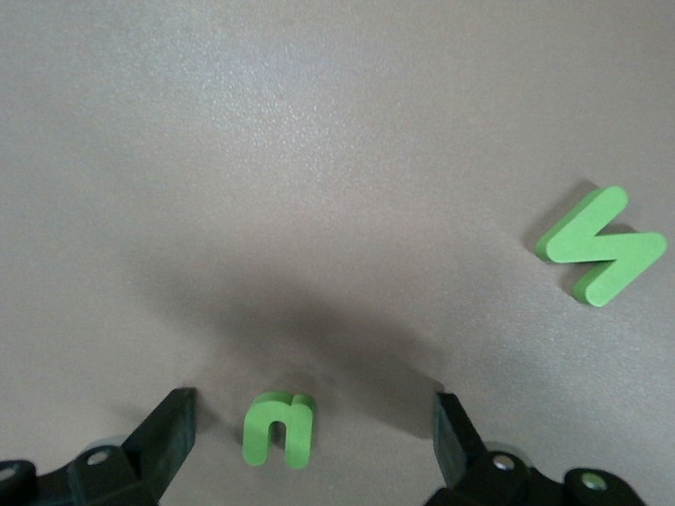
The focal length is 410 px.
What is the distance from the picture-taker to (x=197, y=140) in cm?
13.5

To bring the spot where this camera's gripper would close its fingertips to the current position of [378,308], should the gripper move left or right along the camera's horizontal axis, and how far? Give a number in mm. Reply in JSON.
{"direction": "right", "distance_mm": 23}

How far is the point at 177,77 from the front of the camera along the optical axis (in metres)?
0.133

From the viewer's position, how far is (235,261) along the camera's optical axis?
5.51 inches

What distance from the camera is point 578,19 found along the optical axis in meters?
0.131

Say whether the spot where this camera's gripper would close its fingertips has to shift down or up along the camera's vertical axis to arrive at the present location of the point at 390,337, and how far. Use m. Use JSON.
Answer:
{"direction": "up", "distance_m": 0.034}

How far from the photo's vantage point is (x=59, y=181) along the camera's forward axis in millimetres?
136

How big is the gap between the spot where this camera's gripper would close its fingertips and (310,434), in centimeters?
2.4

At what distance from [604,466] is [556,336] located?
0.176 ft

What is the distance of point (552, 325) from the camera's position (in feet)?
0.470

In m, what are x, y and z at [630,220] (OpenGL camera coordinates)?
(0.099, 0.013, -0.139)

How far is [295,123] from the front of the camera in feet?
0.442

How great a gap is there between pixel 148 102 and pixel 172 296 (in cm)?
6.5

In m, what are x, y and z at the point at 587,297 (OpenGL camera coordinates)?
(0.082, -0.013, -0.135)

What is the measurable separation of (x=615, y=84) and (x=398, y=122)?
7.3cm

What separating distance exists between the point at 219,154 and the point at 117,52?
46 mm

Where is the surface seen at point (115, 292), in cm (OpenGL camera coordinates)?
(-7.8, -1.2, -14.1)

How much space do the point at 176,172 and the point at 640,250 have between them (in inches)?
6.14

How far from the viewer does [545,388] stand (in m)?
0.146

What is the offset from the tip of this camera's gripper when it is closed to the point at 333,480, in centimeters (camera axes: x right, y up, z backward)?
(0.8, -2.0, 1.5)

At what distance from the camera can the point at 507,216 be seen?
0.139 m

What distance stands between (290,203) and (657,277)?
13.0cm
